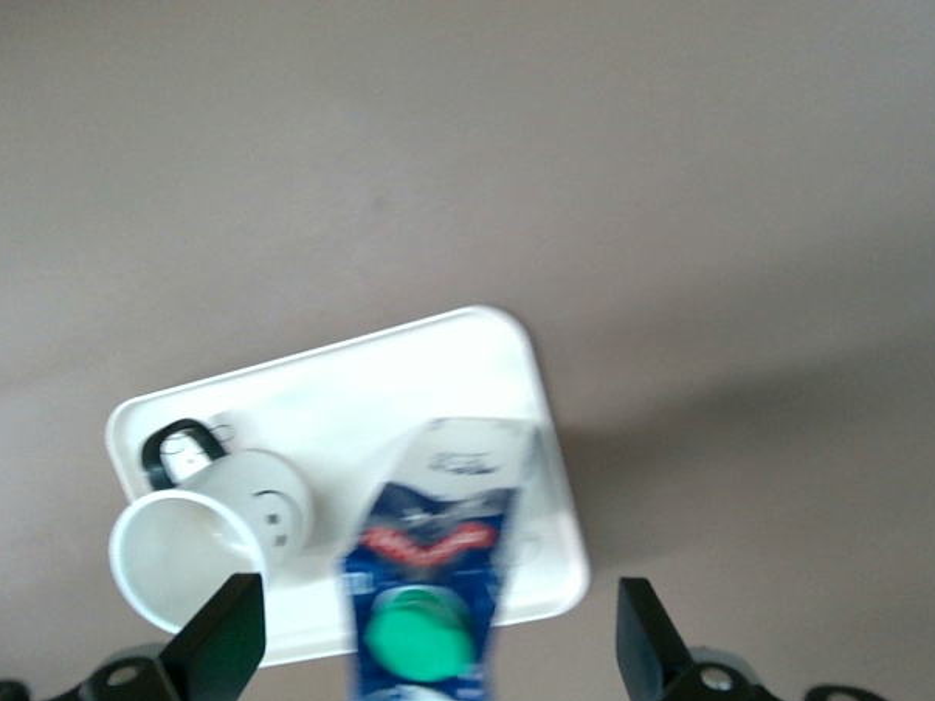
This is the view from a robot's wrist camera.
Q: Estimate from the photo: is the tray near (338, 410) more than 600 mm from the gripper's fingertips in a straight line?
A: Nope
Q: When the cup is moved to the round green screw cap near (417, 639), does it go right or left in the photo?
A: Right
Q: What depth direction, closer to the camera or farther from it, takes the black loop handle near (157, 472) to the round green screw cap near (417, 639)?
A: Closer
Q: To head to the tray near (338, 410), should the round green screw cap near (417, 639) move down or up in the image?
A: Up
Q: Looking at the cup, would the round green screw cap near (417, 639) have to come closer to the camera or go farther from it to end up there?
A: Farther
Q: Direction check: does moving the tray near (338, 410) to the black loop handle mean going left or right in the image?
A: Left
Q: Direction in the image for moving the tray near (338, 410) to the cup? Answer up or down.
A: Down
